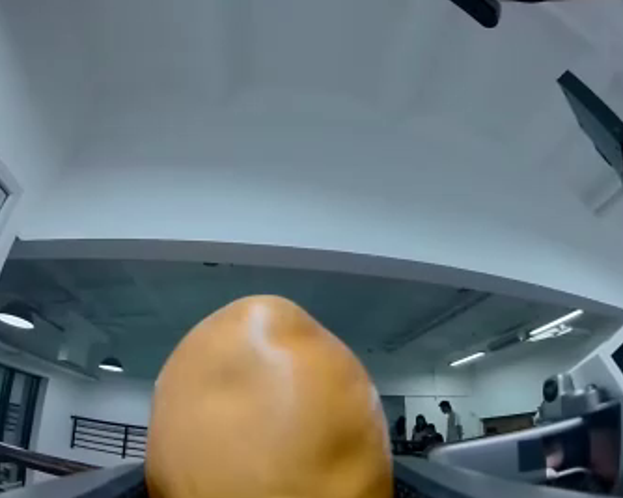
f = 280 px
Compare the surface at (398, 295) with the surface at (336, 193): which one is closer to the camera? Reply in plain English.
Answer:
Closer: the surface at (336, 193)
Which object, the surface at (118, 347) or the surface at (75, 103), has more distance to the camera? Reply in plain English.
Answer:
That would be the surface at (118, 347).
Check which of the surface at (226, 254) and the surface at (420, 166) is farther from the camera. Reply in plain English.
Answer:
The surface at (420, 166) is farther.
